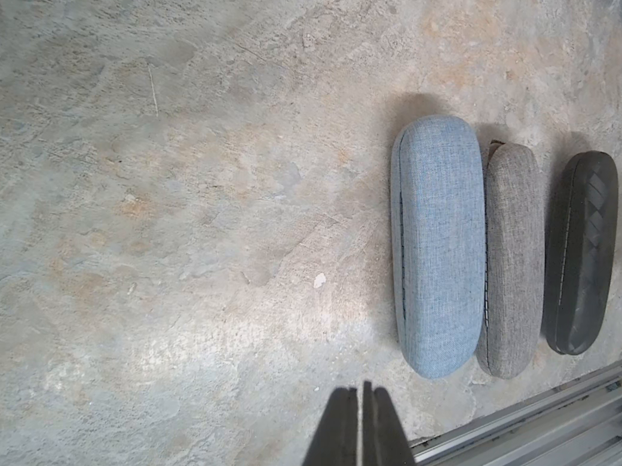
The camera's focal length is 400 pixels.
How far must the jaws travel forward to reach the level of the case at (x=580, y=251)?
18.2 cm in the pointing direction.

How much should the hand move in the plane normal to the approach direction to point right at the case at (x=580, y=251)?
Move 16.4 cm right and 9.6 cm down.

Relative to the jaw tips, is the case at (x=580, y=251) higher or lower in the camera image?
The case at (x=580, y=251) is higher in the camera image.

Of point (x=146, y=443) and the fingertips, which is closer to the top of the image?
The fingertips are closer to the top edge than point (x=146, y=443).

